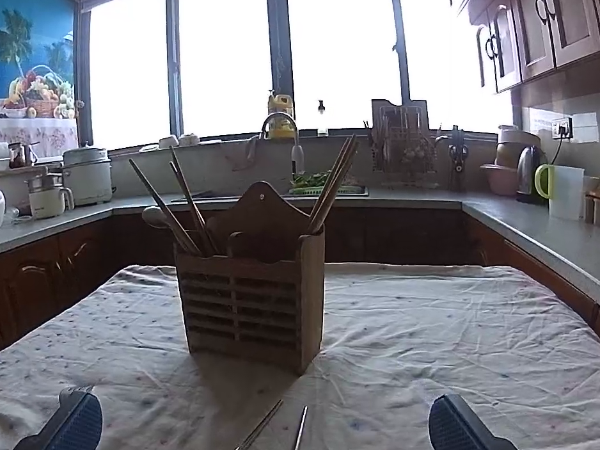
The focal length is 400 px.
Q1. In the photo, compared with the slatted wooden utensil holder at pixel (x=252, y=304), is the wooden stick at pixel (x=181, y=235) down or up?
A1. up

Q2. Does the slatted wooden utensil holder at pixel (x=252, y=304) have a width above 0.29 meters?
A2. no

